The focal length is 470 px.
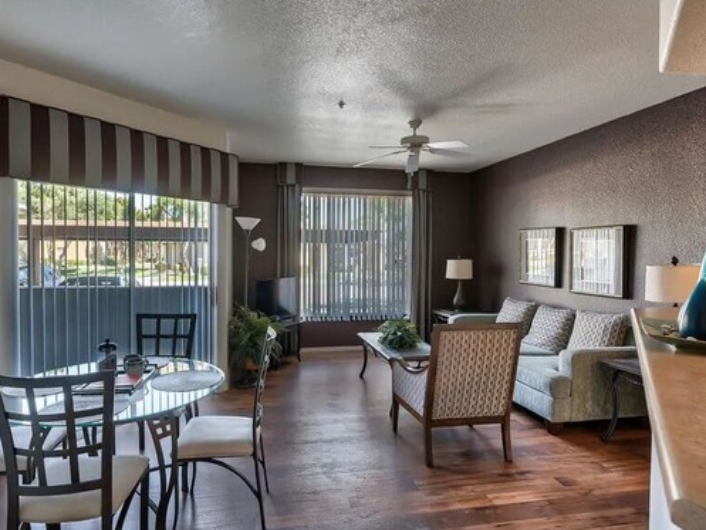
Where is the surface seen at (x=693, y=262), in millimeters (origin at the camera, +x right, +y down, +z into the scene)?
(2555, -24, 3771)

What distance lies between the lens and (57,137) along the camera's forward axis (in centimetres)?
303

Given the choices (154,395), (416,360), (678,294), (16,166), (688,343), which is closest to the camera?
(688,343)

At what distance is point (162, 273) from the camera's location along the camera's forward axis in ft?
13.2

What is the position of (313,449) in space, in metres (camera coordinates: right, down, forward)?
(-0.30, 1.33, 3.37)

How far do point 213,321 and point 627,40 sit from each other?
390 centimetres

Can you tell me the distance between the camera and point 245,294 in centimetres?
602

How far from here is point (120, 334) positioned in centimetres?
368

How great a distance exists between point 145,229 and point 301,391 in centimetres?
223

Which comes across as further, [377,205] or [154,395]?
[377,205]

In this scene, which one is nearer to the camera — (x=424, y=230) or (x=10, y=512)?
(x=10, y=512)

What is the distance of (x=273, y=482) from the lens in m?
2.87

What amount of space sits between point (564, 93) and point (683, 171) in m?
1.12

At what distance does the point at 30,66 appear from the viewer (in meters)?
2.93

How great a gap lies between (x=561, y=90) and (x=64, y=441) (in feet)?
13.2

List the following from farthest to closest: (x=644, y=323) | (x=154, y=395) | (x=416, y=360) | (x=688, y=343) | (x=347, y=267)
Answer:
(x=347, y=267), (x=416, y=360), (x=154, y=395), (x=644, y=323), (x=688, y=343)

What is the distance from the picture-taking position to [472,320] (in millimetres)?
5581

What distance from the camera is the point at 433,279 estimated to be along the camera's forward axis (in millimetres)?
6951

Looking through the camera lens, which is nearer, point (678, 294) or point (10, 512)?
point (10, 512)

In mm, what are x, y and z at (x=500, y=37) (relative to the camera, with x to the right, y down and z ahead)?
(826, -1288, 2714)

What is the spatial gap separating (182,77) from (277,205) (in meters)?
3.12

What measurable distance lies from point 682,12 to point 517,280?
15.7ft

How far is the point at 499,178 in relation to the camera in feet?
21.0
